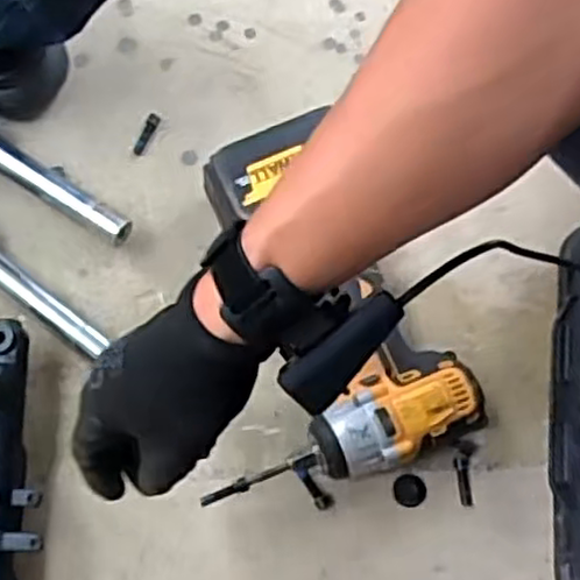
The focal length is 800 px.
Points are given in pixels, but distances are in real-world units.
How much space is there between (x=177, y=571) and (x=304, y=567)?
93 millimetres

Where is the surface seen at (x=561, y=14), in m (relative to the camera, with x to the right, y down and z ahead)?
(0.093, -0.094, 0.293)

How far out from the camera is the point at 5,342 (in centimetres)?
57.3

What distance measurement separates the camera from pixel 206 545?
57.9cm

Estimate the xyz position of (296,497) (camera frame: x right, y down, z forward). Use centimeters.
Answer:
(0.5, 15.7, 59.9)

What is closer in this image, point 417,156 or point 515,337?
point 417,156

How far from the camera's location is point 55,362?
2.024ft

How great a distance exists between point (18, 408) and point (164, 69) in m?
0.330

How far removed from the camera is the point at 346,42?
0.728 metres

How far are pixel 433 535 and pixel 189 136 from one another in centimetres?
37.9

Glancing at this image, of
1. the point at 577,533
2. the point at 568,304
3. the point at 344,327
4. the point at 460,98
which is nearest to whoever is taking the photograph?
the point at 460,98

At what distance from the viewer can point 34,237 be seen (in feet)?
2.143

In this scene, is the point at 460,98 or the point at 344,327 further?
the point at 344,327

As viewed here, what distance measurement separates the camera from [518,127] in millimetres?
323

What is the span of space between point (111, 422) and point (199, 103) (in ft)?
1.225

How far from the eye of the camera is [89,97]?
27.41 inches

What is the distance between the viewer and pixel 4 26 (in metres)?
0.561

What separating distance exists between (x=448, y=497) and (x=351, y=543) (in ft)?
0.269

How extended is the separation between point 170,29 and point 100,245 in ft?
0.715

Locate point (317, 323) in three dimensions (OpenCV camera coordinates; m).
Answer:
(0.013, 0.016, 0.380)

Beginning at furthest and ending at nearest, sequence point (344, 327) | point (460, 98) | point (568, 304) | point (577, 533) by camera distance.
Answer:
point (568, 304)
point (577, 533)
point (344, 327)
point (460, 98)

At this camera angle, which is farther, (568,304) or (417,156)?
(568,304)

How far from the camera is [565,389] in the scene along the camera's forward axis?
0.629 meters
